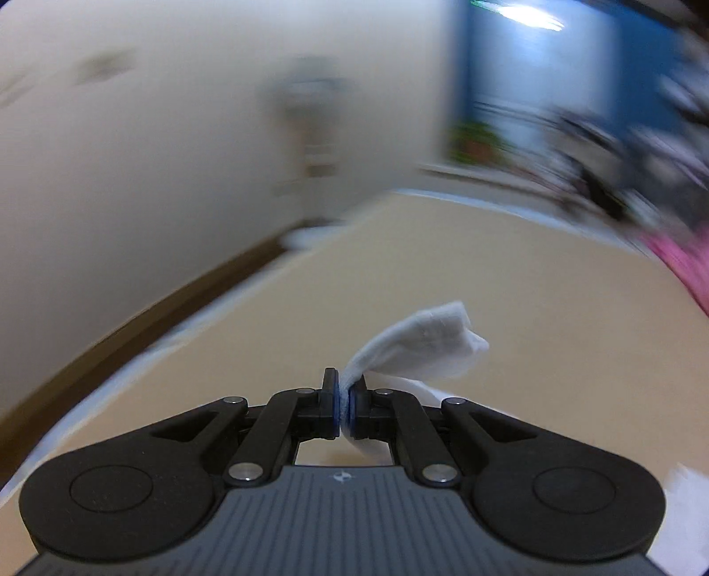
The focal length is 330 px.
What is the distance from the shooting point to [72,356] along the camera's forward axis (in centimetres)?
98.6

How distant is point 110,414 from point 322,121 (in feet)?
5.726

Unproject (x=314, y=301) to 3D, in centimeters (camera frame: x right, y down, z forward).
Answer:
(-5.2, 0.8, 52.5)

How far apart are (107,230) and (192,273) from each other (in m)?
0.484

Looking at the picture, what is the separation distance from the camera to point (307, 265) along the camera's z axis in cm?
63.5

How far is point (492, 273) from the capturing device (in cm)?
62.8

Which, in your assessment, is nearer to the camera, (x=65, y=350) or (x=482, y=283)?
(x=482, y=283)

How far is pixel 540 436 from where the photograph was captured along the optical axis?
0.068m

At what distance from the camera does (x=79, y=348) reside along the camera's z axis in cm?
101.4

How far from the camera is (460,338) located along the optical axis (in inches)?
6.10

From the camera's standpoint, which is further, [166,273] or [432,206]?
[166,273]

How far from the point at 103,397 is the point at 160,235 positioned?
43.81 inches

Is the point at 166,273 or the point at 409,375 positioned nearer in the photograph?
the point at 409,375

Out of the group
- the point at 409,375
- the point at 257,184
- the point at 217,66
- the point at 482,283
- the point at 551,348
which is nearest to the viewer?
the point at 409,375

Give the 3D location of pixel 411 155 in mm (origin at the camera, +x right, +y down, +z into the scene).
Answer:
(364, -796, 1730)

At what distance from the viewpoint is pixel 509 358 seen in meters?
0.412

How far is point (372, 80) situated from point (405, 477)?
2013mm

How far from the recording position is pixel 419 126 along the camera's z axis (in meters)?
1.635

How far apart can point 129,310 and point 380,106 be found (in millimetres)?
1672

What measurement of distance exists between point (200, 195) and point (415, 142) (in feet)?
3.836

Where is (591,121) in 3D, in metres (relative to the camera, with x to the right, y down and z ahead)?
(1.458, -1.047, 1.356)

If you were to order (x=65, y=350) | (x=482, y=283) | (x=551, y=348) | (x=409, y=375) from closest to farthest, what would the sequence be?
1. (x=409, y=375)
2. (x=551, y=348)
3. (x=482, y=283)
4. (x=65, y=350)

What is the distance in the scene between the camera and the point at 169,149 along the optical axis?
1145mm
